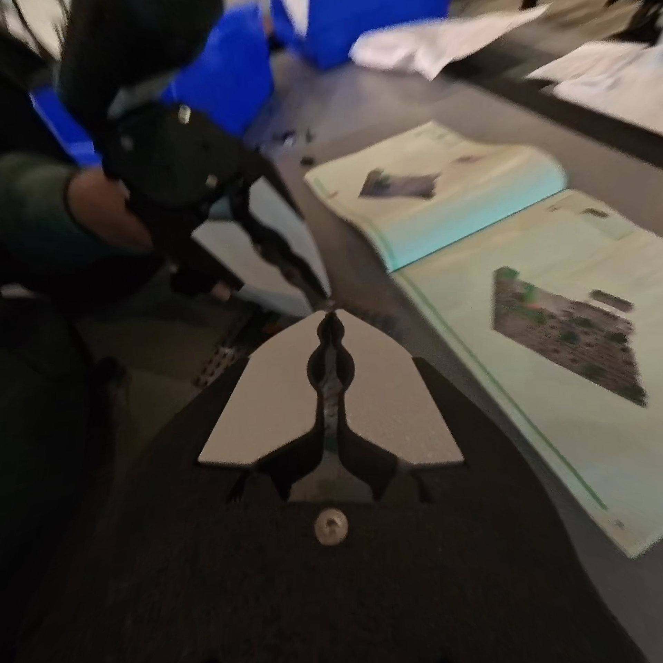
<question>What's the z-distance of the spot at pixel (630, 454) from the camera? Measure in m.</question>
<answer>0.140 m</answer>
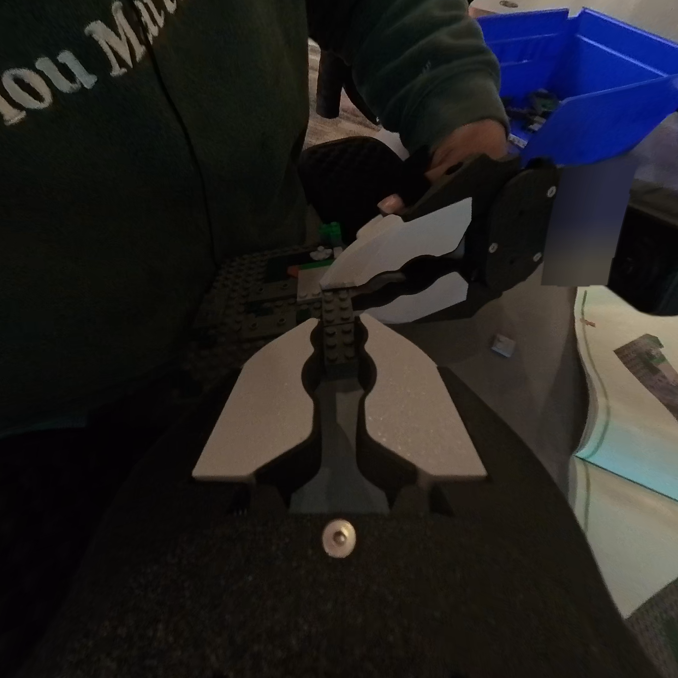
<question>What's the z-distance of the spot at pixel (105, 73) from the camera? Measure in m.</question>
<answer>0.125 m</answer>
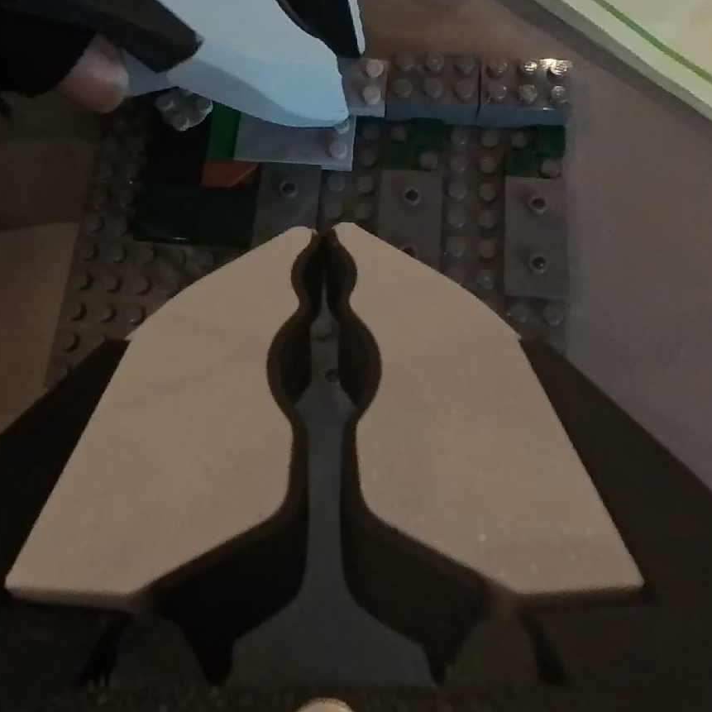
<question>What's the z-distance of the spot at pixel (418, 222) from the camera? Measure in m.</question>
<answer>0.170 m</answer>
